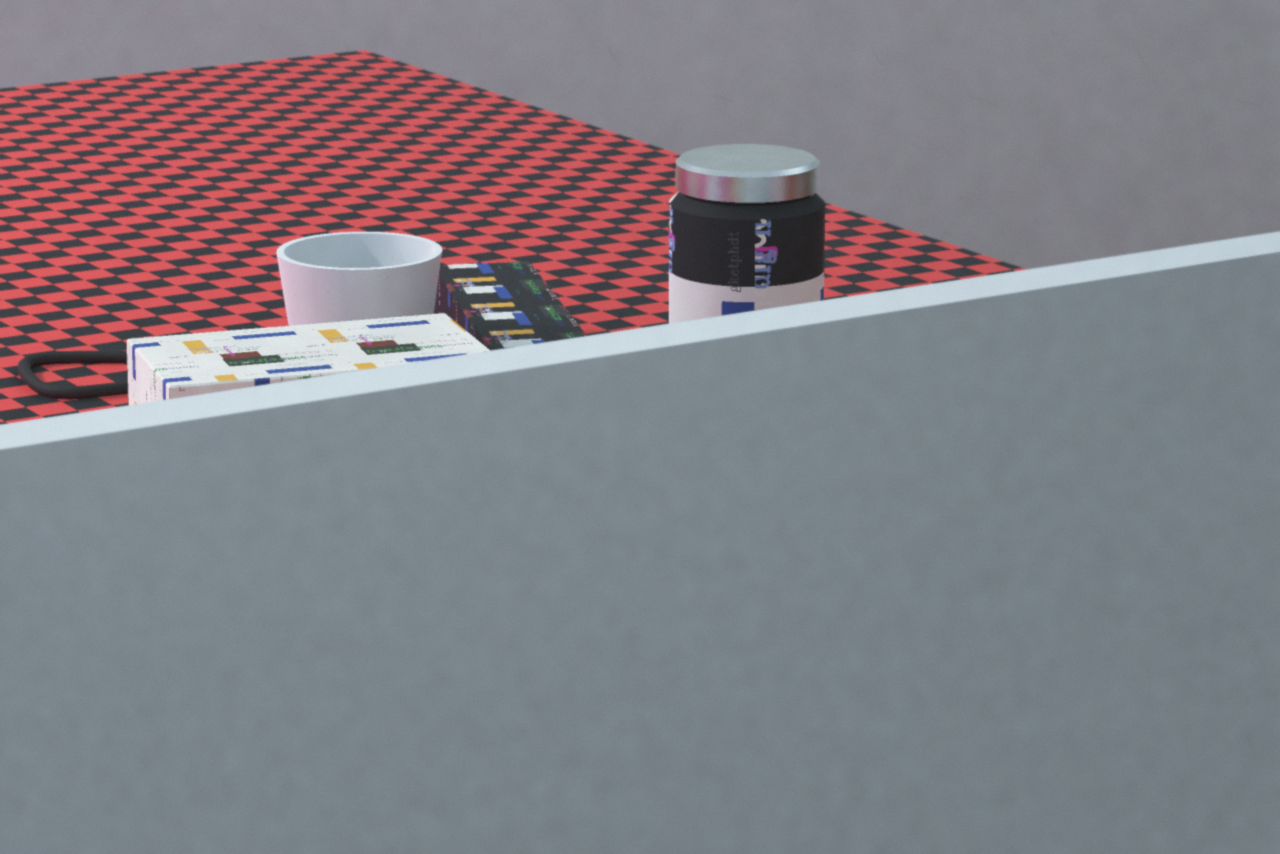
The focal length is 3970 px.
> Depth of the point at [165, 379] from the viewer?
A) 11 feet
B) 5 feet
B) 5 feet
> How far back from the lens is the point at [405, 294]?
A) 6 feet
B) 3 feet
A) 6 feet
> Please estimate how far the point at [1023, 499] lies from the point at [165, 379].
A) 1 foot
B) 2 feet
B) 2 feet
> Please report how much more distance separates the camera from the point at [1023, 30] than from the point at [271, 316].
A) 7 feet
B) 4 feet
A) 7 feet
> Depth to the point at [667, 303], please.
A) 7 feet
B) 9 feet
C) 5 feet
A) 7 feet
